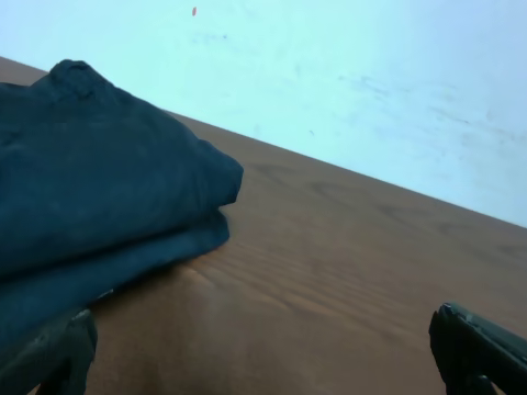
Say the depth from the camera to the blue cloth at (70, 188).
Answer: 20.2 cm
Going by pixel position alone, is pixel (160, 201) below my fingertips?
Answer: no
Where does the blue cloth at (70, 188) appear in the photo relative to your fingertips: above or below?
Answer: above
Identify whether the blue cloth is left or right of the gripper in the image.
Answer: left
